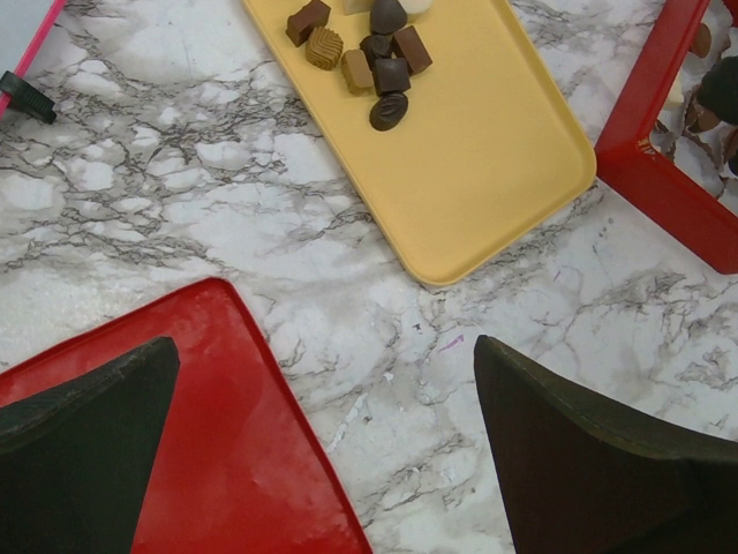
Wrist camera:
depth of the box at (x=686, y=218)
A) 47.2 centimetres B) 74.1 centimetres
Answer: A
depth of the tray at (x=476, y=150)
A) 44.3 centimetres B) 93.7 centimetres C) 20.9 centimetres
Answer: A
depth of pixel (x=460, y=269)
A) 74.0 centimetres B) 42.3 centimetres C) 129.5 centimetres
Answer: B
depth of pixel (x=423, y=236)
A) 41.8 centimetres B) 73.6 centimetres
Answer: A
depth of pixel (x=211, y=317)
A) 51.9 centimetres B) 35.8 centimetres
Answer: B
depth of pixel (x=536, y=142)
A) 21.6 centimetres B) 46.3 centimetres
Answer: B
